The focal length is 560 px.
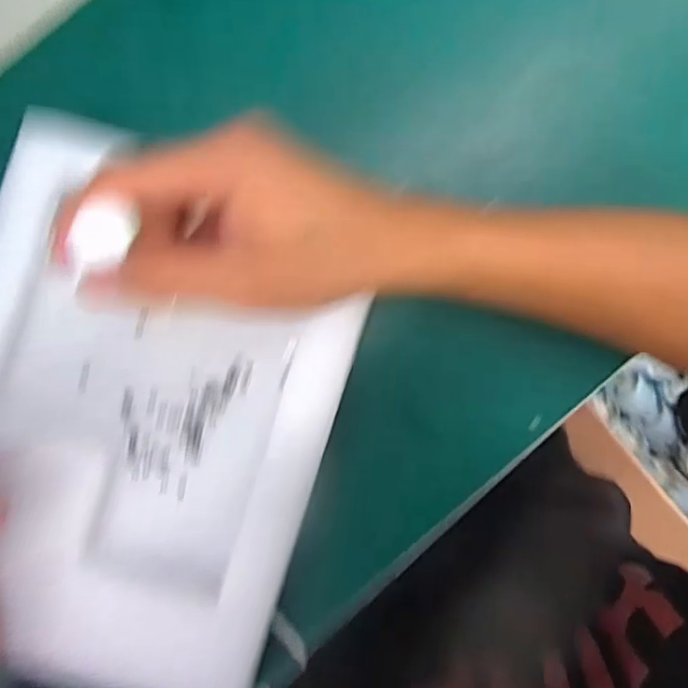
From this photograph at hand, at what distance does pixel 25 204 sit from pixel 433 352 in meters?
0.22

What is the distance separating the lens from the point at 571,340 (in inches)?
12.34

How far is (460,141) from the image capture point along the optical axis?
54.1 cm

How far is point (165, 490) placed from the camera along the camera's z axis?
1.043ft

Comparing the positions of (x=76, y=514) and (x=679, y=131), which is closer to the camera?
(x=76, y=514)

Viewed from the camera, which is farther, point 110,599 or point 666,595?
point 110,599

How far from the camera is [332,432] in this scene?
32.1cm

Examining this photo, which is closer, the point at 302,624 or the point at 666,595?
the point at 666,595

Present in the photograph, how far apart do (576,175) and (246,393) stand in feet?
1.37

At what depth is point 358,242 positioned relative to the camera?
215 millimetres

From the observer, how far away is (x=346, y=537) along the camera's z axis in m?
0.33

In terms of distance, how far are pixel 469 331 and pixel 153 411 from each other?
0.17m

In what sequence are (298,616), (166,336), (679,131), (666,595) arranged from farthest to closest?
(679,131)
(298,616)
(166,336)
(666,595)

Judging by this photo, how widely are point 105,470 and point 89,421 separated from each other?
0.03 meters

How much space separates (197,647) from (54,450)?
12.0cm

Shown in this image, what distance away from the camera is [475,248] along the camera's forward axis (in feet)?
0.77

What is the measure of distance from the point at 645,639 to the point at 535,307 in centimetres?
13.4

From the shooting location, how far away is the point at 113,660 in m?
0.30

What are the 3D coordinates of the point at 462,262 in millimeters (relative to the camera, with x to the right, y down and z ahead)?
(52, -36, 233)

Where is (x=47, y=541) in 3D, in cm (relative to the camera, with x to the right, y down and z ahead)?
(-14.5, 9.3, 31.5)

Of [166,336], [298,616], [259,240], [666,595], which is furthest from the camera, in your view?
[298,616]

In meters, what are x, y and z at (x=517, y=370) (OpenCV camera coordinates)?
(0.100, 0.013, 0.318)

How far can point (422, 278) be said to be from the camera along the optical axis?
0.23 m
